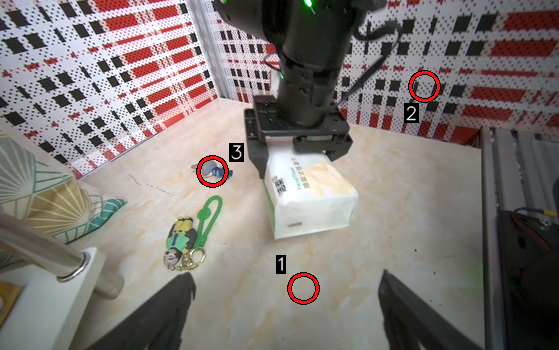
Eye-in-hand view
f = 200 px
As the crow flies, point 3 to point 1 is 252mm.
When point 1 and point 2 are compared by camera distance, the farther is point 2.
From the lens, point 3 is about 376mm away.
